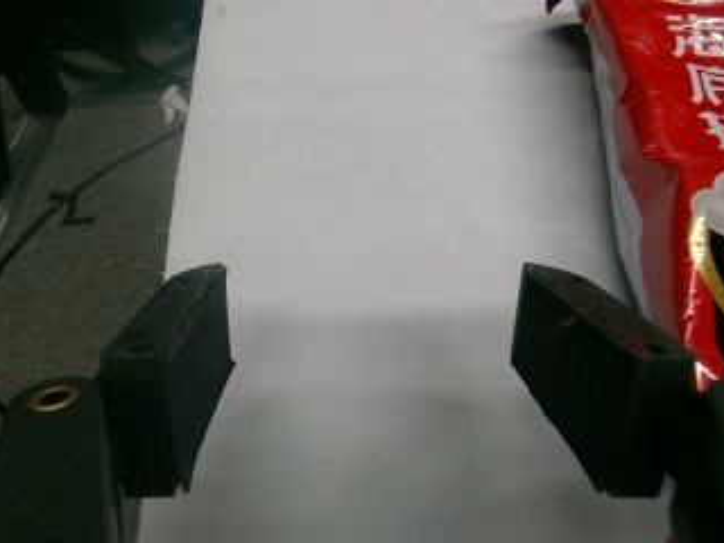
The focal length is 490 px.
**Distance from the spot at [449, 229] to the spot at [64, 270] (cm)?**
about 94.2 cm

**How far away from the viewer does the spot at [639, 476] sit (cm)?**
about 7.3 cm

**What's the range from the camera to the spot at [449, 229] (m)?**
about 0.152 m

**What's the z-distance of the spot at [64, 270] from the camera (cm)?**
about 88.7 cm

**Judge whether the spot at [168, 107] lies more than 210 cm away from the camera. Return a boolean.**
false

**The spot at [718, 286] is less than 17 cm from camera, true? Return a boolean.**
true

